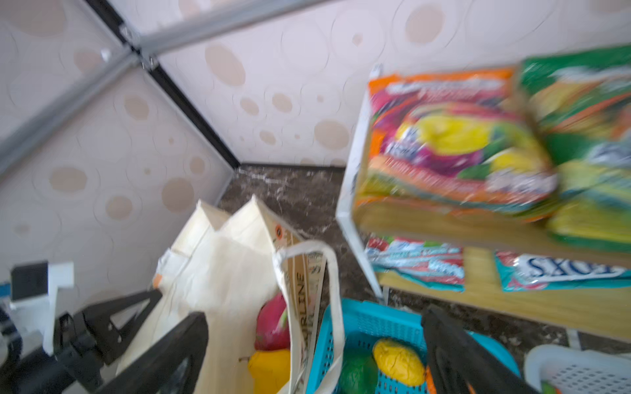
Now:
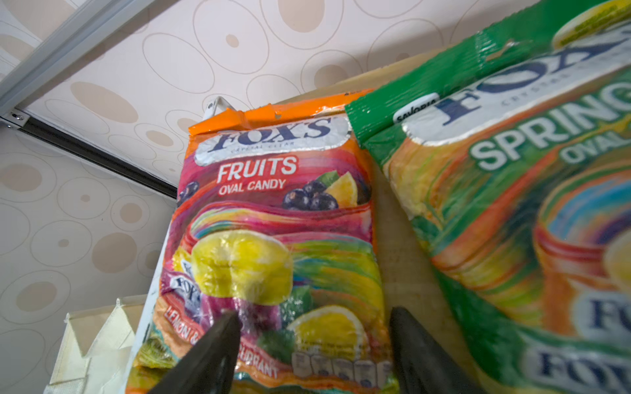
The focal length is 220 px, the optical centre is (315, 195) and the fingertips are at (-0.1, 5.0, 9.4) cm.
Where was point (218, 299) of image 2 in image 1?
[433, 150]
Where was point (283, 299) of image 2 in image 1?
[484, 146]
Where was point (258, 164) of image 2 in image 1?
[448, 91]
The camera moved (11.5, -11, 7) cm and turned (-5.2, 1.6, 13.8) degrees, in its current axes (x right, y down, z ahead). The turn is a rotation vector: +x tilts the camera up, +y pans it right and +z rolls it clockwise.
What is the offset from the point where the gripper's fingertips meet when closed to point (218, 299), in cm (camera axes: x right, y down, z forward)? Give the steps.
In image 1: (433, 150)
Lens distortion: small
Corrected for the turn = (433, 150) rotated by (5.2, -1.6, -13.8) degrees = (412, 103)
Parallax in y = 103 - 299 = -196 px
Pixels from centre = 103 - 195 = -92 px
Depth = (focal length * move down - pixels from centre * move ahead) / parallax = (220 * (-11) - (-92) * 7) / (-196) = (-2420 - (-644)) / (-196) = -1776 / (-196) = 9.1 cm
Right of the camera ≈ -4.0 cm
Down from the camera ≈ 4.0 cm
From the fingertips = (right, down, depth) - fingertips = (-4.0, 4.0, 9.1) - (-0.1, 5.0, 9.4) = (-3.9, -1.0, -0.3) cm
Is that point where the fingertips would close? maybe
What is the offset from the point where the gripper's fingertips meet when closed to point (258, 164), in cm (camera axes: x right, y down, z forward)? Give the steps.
In image 1: (448, 91)
Lens distortion: small
Corrected for the turn = (448, 91) rotated by (5.2, -1.6, -13.8) degrees = (415, 38)
Parallax in x = 415 - 258 = 157 px
Pixels from centre = 415 - 315 = 100 px
Depth = (focal length * move right - pixels from centre * move ahead) / parallax = (220 * 11.5 - 100 * 7) / 157 = (2530 - 700) / 157 = 1830 / 157 = 11.7 cm
Right of the camera ≈ -3.0 cm
Down from the camera ≈ -1.5 cm
From the fingertips = (right, down, depth) - fingertips = (-3.0, -1.5, 11.7) - (-0.1, 5.0, 9.4) = (-2.9, -6.5, 2.3) cm
Is that point where the fingertips would close? no
